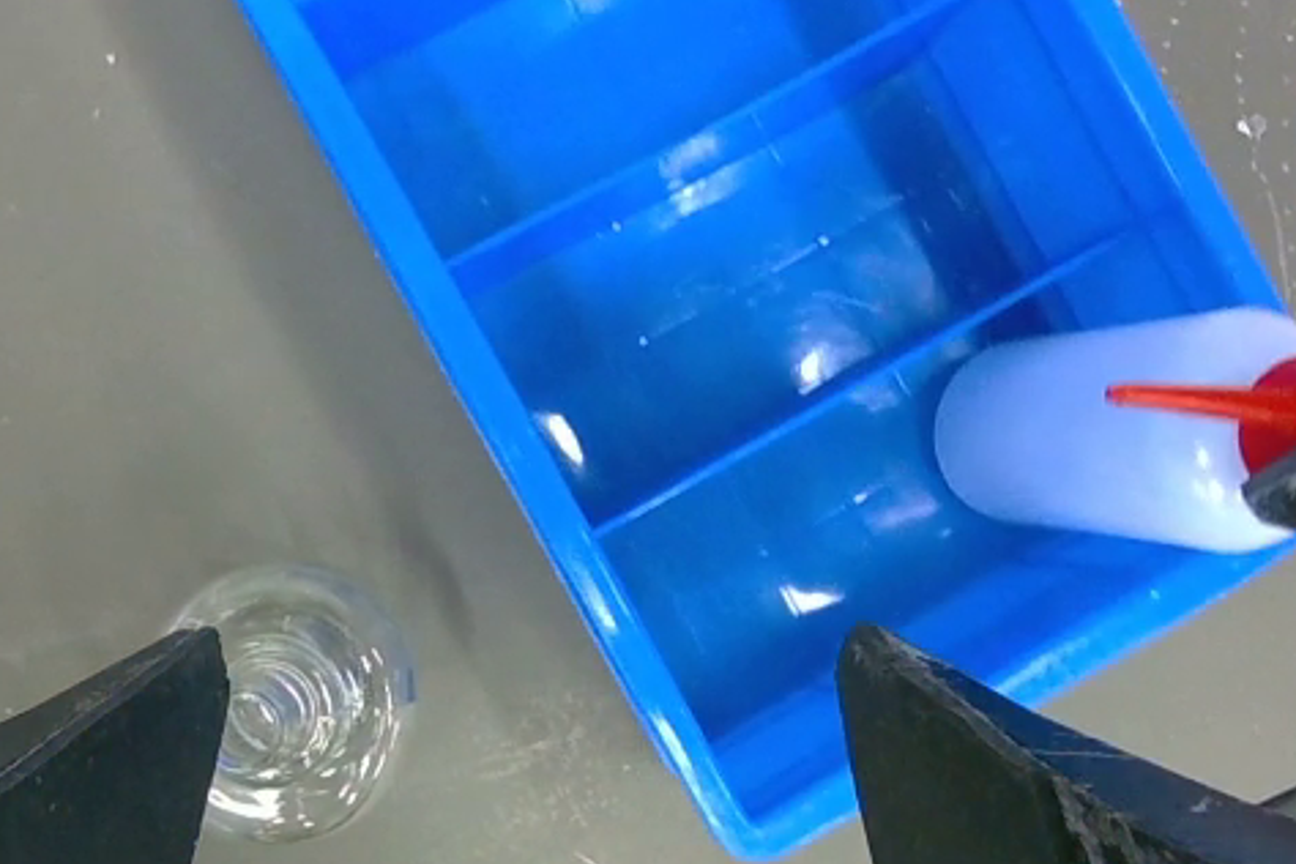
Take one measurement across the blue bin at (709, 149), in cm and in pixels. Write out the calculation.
True span ≈ 20.5 cm
Edges: (447, 374), (1114, 4)
Apparent span = √((1114 − 447)² + (374 − 4)²) = 763 px
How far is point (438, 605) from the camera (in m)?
0.346
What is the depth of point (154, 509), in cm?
34.1
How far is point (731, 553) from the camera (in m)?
0.345
